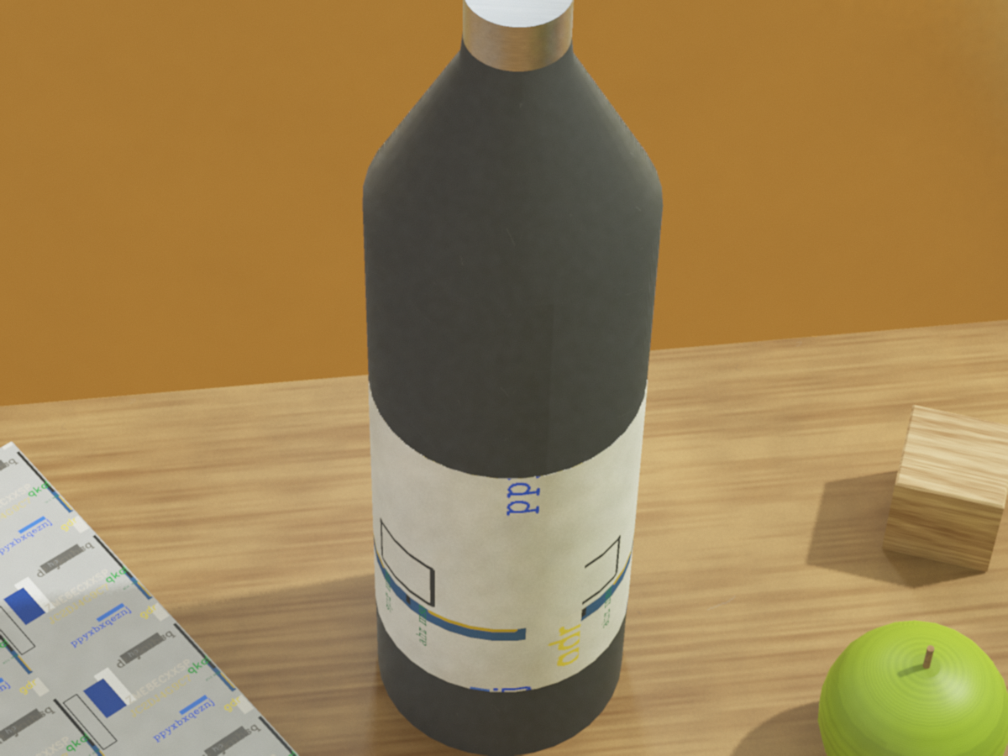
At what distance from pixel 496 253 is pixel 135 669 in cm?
26.0

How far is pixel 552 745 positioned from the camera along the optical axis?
91.1 centimetres

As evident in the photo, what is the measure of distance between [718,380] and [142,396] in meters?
0.225

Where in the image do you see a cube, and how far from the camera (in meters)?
(949,489), 0.940 meters

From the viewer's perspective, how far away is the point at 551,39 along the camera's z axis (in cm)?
70.0

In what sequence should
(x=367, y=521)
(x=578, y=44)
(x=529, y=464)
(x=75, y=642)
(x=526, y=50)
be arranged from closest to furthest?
(x=526, y=50) → (x=529, y=464) → (x=75, y=642) → (x=367, y=521) → (x=578, y=44)

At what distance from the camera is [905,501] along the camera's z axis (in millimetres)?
947

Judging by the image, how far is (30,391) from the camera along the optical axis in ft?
4.754

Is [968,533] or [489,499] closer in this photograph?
[489,499]

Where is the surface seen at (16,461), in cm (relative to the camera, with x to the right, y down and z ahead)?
(-18.1, 3.1, 96.9)

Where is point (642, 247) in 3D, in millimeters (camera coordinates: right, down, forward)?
(40, -37, 747)

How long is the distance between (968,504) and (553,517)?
0.199 meters

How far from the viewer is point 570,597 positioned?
84.8 centimetres

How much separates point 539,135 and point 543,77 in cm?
1.7

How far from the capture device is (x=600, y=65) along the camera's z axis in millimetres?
1318

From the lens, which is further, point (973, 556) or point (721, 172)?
point (721, 172)

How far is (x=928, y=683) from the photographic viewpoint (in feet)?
2.823

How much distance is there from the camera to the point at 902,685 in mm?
861
